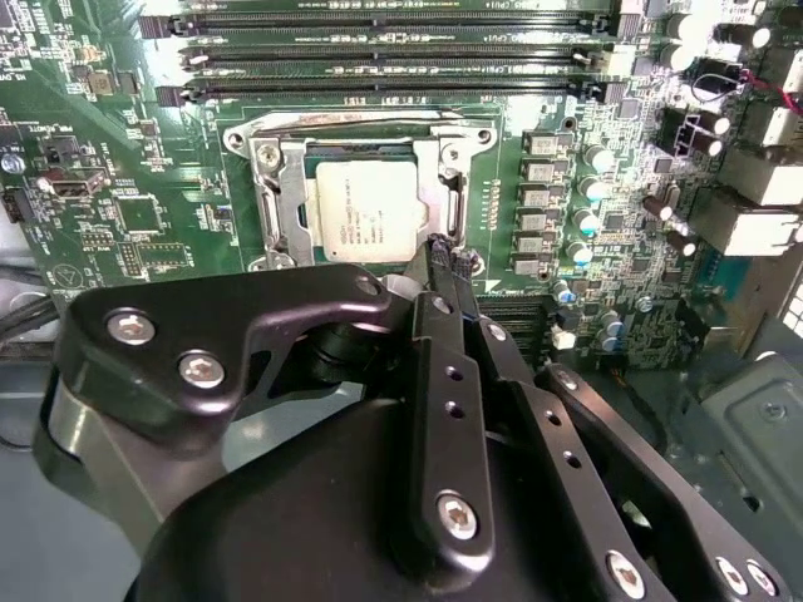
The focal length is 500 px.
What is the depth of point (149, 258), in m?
0.213
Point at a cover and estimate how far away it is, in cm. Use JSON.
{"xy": [295, 207], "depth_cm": 19.5}
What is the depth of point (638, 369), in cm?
25.3
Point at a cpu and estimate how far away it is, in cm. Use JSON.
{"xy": [370, 211], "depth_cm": 19.5}
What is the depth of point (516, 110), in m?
0.184
